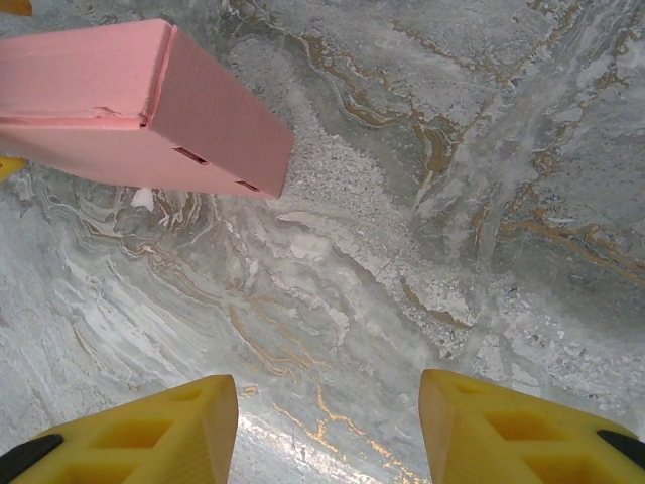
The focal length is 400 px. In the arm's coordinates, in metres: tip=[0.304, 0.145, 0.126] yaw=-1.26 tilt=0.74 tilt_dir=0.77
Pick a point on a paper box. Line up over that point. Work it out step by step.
Paper box: pixel (115, 105)
Spot straight below the gripper: (410, 355)
Gap right in the image ≈ -0.084 m
Gap up in the image ≈ 0.097 m
Image right, in the arm's axes = (cos(yaw), sin(yaw)) = (cos(-1.26), sin(-1.26)) = (0.306, -0.952)
Image up, in the arm's axes = (-sin(yaw), cos(yaw)) = (0.952, 0.306)
Move = gap right × image right + gap up × image up = -0.084 × (0.306, -0.952) + 0.097 × (0.952, 0.306) = (0.067, 0.110) m
Goal = tip + move = (0.304, 0.145) + (0.067, 0.110) = (0.371, 0.255) m
Distance to move = √(0.067² + 0.110²) = 0.129 m
Already lined up (within 0.02 m)? 0.129 ≥ 0.02, so no
